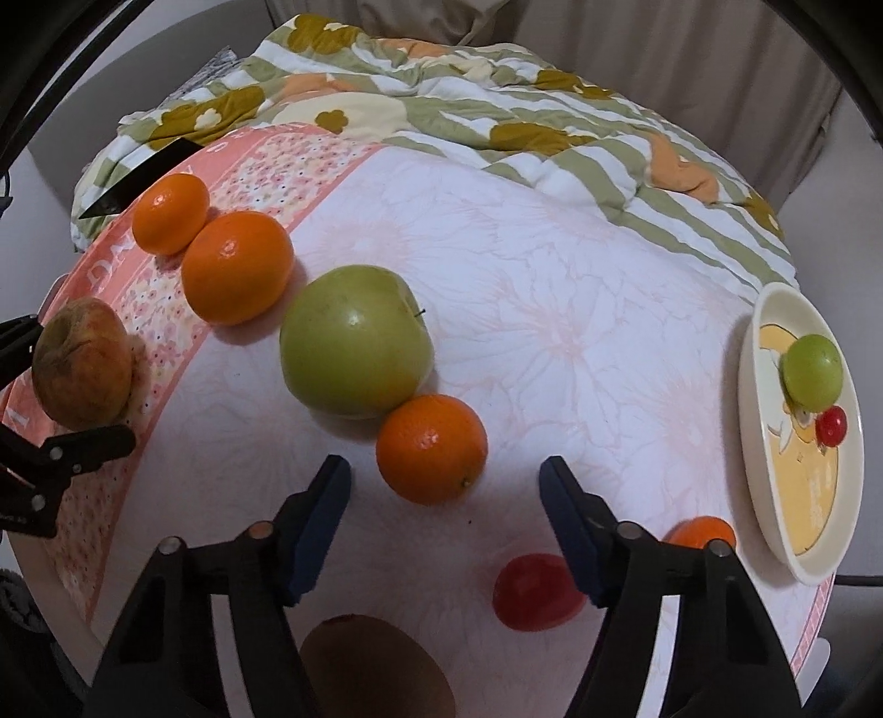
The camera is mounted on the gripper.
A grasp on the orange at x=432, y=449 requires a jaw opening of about 36 mm.
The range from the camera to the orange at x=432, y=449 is 96 mm.
